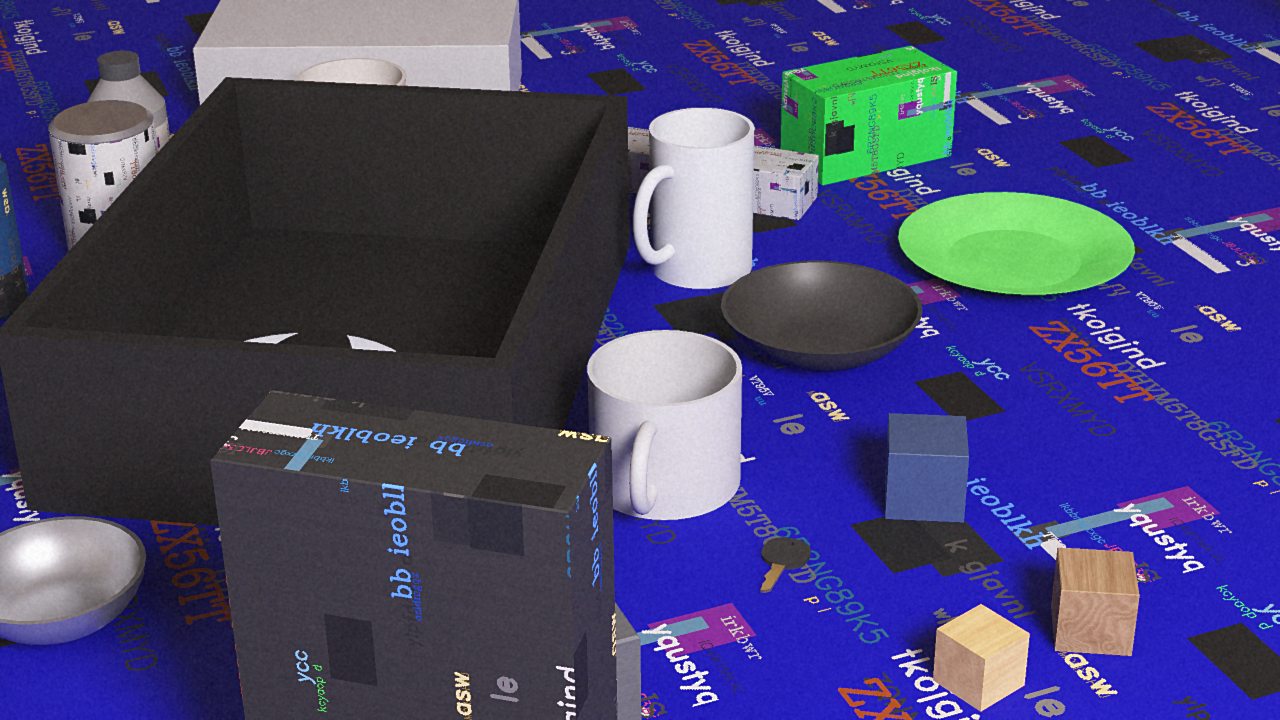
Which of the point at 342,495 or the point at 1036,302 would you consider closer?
the point at 342,495

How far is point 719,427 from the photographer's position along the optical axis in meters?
1.190

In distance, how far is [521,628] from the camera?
855mm

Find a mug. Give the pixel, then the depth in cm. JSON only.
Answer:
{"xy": [697, 198], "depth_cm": 143.0}

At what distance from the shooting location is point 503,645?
862mm

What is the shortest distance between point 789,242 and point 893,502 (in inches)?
14.74

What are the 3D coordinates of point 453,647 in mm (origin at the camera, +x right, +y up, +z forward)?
(-79, -122, 871)

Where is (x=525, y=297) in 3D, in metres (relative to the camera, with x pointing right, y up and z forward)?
(-0.067, 0.037, 1.196)

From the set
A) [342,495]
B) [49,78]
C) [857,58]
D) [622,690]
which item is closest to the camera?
[342,495]

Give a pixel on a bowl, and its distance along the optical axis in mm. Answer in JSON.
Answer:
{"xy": [821, 314], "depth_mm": 1417}

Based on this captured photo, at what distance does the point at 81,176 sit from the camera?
1453 mm

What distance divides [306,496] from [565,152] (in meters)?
0.669

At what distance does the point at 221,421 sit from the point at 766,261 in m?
0.482

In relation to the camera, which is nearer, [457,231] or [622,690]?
[622,690]

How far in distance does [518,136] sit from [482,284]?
112mm

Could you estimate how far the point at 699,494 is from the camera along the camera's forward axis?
3.947 ft

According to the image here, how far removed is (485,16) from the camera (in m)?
1.744

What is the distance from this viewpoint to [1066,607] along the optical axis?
1077 mm

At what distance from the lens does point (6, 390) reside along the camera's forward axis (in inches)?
46.55
